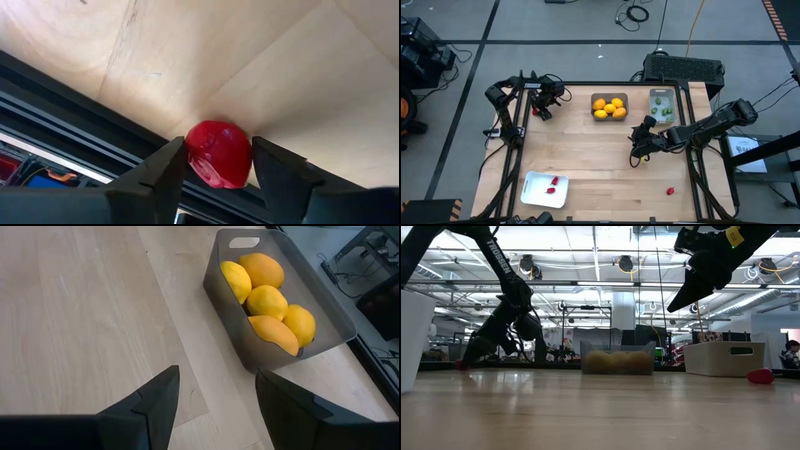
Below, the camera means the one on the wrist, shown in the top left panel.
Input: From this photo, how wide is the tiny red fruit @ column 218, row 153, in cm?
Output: Something like 3.2 cm.
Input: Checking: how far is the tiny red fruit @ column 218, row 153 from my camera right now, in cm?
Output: The camera is 9.8 cm from the tiny red fruit @ column 218, row 153.
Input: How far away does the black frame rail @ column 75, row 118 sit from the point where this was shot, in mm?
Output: 115 mm or so.
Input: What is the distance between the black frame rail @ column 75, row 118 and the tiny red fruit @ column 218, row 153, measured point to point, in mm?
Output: Around 84 mm.
